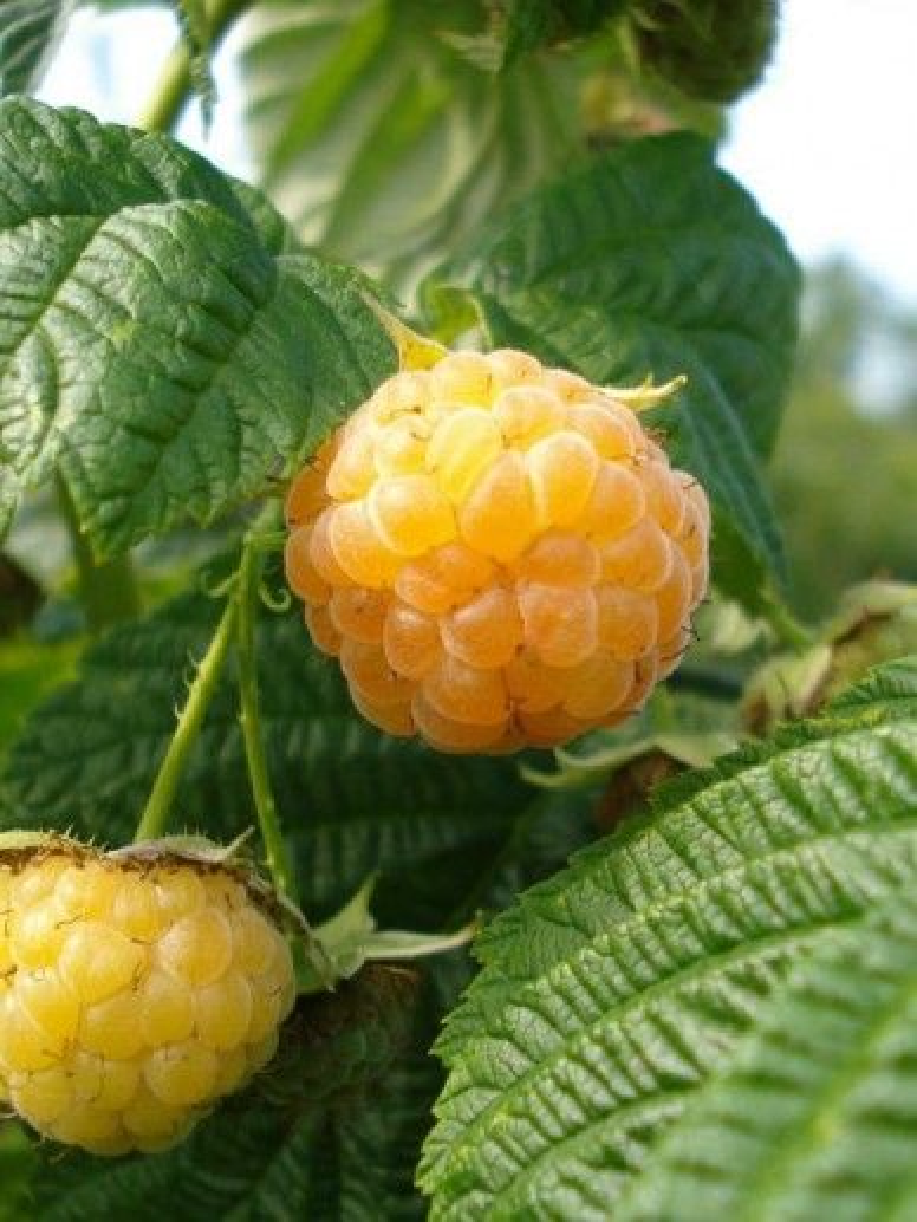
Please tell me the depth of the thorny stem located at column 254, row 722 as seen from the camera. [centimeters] 17.8
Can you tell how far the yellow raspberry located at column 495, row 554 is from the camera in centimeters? 15.6
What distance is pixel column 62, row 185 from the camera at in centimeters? 16.7
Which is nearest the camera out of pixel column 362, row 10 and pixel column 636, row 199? pixel column 636, row 199
